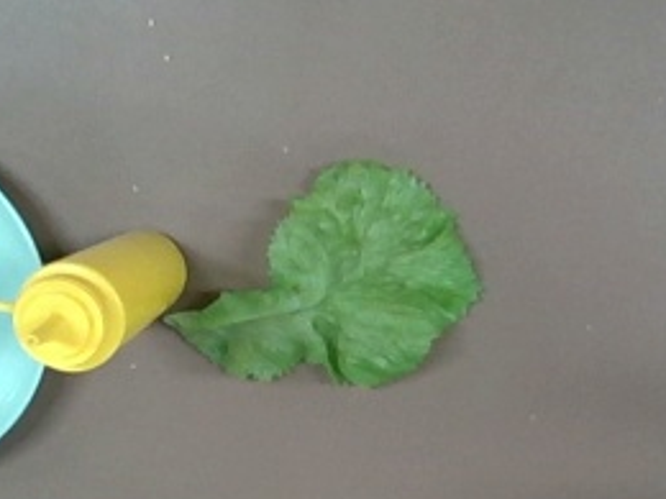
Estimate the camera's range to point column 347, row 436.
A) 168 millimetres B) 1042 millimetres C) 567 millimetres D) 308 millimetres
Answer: C
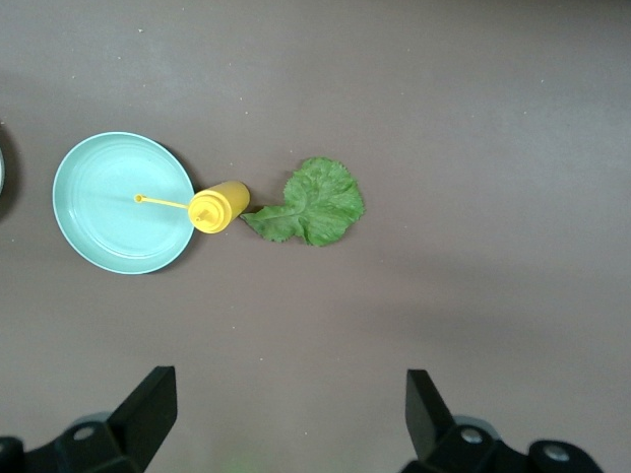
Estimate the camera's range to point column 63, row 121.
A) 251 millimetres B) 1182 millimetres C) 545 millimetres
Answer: C
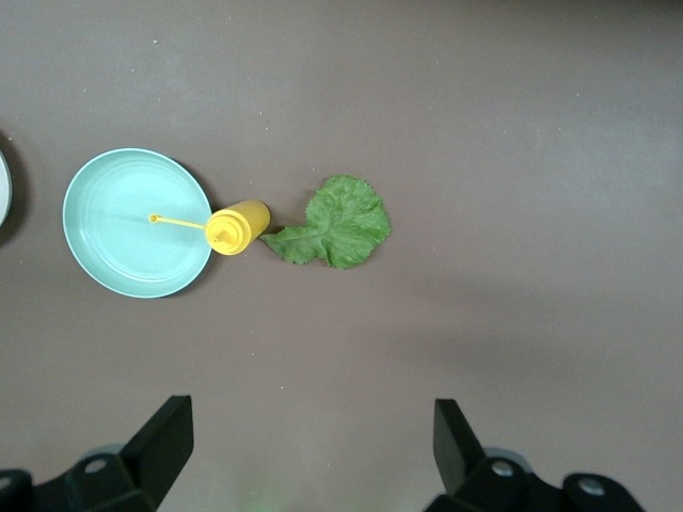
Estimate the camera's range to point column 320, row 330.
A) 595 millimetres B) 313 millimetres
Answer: A
